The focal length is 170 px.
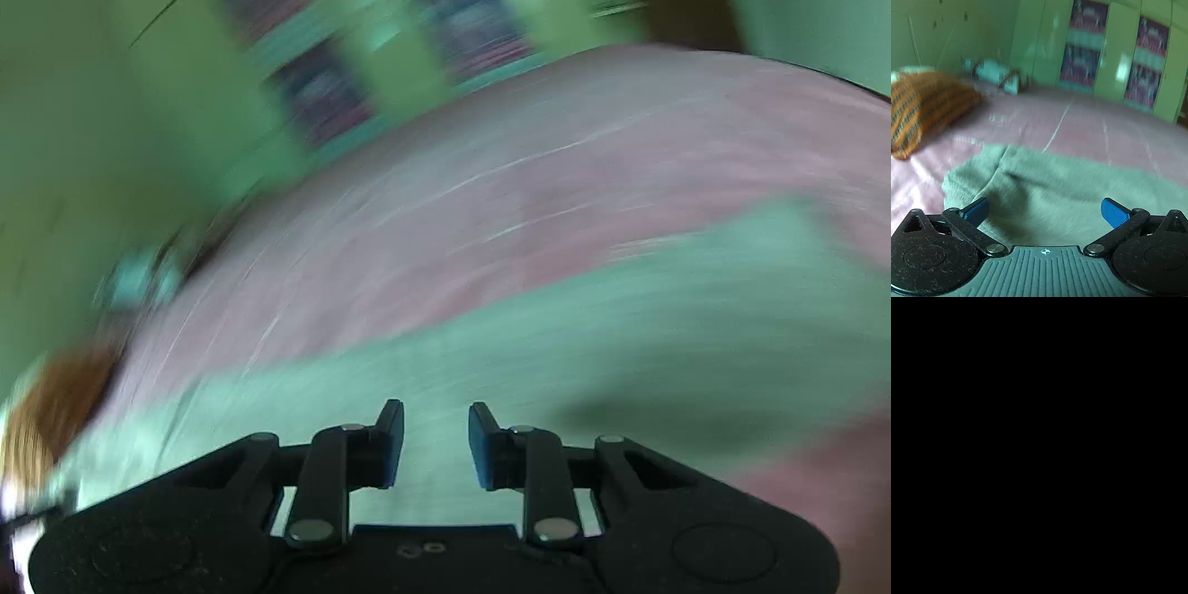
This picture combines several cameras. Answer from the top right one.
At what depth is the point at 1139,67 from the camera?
1445 millimetres

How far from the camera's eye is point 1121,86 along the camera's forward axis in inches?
64.50

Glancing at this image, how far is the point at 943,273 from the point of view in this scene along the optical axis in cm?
3.8

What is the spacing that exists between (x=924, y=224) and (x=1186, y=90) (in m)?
2.032

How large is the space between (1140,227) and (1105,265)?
0.126 ft

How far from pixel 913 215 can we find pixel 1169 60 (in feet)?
6.705

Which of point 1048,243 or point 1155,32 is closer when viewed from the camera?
point 1048,243

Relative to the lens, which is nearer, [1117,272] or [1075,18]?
[1117,272]

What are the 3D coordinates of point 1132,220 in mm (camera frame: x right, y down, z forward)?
(49, 39, 75)

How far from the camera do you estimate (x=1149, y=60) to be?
1.336 m

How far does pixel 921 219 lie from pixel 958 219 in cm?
2.2

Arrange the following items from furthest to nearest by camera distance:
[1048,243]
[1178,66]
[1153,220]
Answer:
[1178,66] > [1048,243] > [1153,220]

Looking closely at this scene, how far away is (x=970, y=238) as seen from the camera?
6.4 cm

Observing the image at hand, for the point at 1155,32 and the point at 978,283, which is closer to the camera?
the point at 978,283

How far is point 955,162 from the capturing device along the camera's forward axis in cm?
26.8

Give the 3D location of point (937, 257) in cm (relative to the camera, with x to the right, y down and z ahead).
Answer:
(-3.9, 4.0, 4.5)

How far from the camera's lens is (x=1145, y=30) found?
47.93 inches

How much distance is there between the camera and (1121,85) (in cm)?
163.0

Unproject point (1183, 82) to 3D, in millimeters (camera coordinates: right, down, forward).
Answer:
(1470, -700, 1173)

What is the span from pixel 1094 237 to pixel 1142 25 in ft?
6.742

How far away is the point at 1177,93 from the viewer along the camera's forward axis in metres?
1.262

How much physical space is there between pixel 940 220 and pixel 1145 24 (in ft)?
6.997

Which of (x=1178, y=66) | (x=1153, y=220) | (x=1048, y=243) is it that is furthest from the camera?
(x=1178, y=66)
